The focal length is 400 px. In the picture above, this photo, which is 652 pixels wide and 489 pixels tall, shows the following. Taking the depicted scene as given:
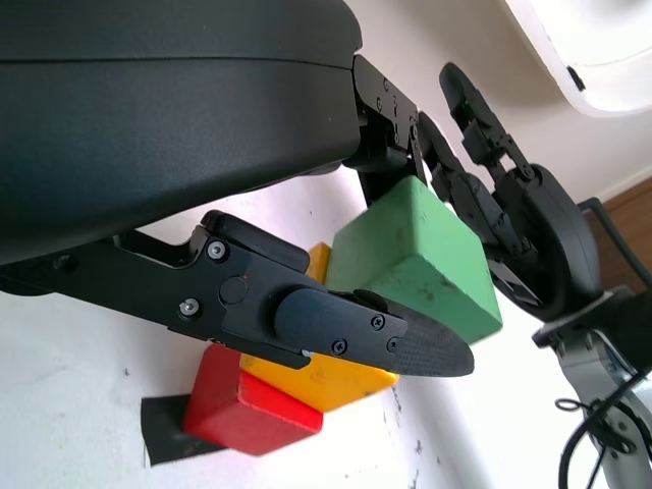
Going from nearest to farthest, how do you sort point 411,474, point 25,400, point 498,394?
point 25,400
point 411,474
point 498,394

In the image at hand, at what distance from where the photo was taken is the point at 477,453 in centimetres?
29.1

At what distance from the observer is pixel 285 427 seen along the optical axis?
157 millimetres

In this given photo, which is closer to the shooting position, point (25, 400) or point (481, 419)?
point (25, 400)

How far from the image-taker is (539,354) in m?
0.475

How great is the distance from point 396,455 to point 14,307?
0.212 metres

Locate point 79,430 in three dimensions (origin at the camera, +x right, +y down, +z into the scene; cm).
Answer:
(-9.1, 7.0, 14.7)

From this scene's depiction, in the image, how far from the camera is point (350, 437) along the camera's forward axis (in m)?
0.225

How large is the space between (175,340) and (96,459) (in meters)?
0.057

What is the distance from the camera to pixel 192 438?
0.170 m

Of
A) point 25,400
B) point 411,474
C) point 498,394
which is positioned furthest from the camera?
point 498,394

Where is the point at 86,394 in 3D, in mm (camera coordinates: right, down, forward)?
(-93, 60, 154)

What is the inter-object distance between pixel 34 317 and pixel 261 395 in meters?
0.095

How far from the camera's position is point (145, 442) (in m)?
0.158

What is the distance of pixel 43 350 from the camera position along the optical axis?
0.499 feet

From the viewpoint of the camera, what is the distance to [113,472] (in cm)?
14.6

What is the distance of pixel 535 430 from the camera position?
36.7 centimetres

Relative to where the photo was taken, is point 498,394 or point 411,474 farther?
point 498,394

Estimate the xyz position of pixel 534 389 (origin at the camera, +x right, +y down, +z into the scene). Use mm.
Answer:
(216, 154, 411)

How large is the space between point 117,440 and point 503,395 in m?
0.327

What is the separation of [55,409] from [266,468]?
0.092 metres

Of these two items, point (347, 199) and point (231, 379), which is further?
point (347, 199)

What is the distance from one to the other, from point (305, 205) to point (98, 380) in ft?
0.652
